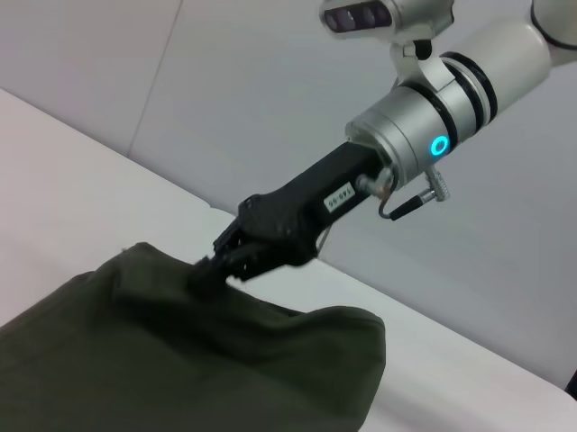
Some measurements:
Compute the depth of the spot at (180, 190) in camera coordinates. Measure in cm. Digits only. 89.3
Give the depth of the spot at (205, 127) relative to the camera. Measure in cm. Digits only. 89.0
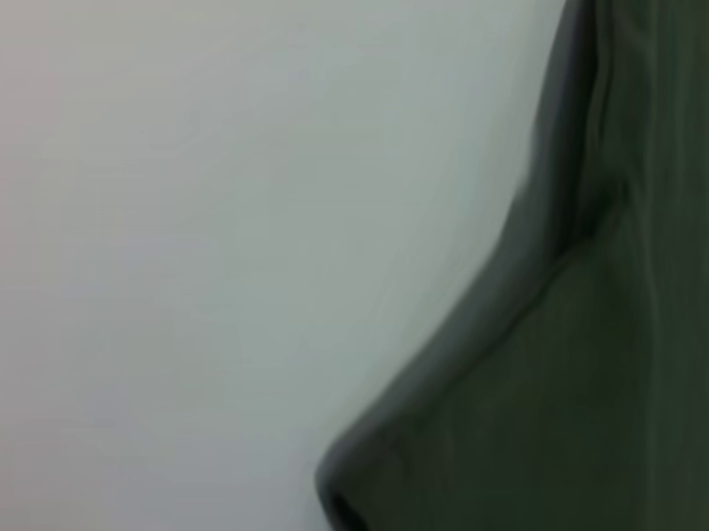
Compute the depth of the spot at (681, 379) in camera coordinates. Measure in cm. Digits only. 29.5
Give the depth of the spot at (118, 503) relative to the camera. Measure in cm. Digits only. 13.6
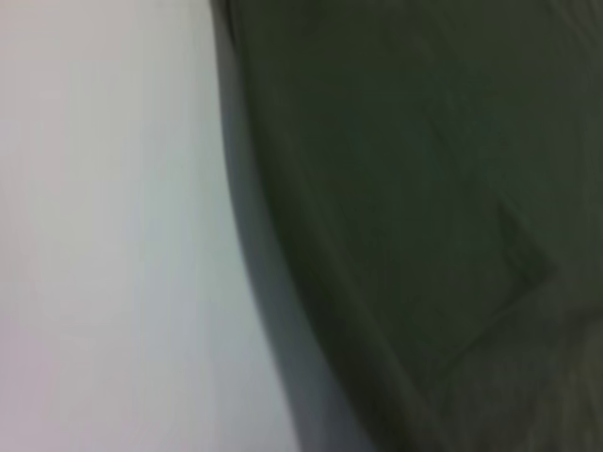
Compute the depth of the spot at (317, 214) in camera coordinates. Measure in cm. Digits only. 21.0
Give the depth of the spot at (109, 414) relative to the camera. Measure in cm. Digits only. 15.3
